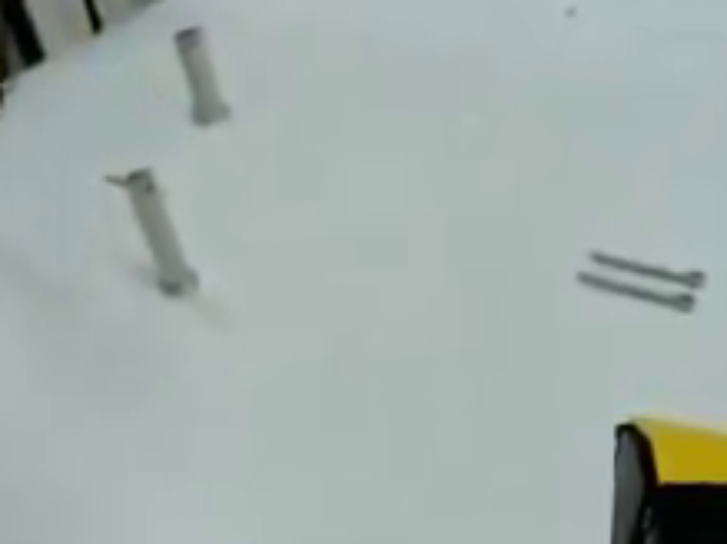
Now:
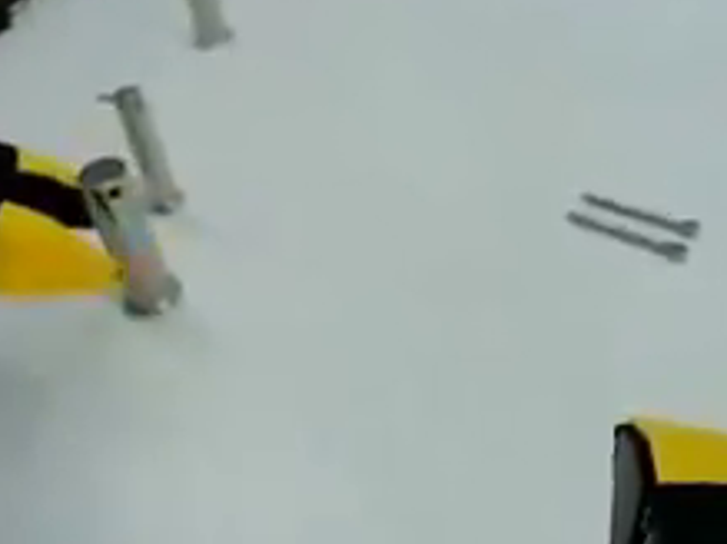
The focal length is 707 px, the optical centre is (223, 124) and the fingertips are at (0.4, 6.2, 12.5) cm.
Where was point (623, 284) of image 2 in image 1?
[630, 337]
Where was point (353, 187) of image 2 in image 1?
[361, 257]
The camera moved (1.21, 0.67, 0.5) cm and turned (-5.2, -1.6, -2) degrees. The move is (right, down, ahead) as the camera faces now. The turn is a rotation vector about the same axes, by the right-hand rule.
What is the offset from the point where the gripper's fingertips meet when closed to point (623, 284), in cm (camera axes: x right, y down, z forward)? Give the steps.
Same point in image 1: (630, 337)
Lens distortion: too large to triangulate
Estimated depth ≈ 22.2 cm
Right of the camera ≈ 14.5 cm
Down from the camera ≈ 5.8 cm
From the fingertips = (right, down, depth) - fingertips = (14.5, 5.8, 22.2) - (0.4, 6.2, 12.5) = (14.1, -0.4, 9.7) cm
Would the fingertips close on that exact spot? no
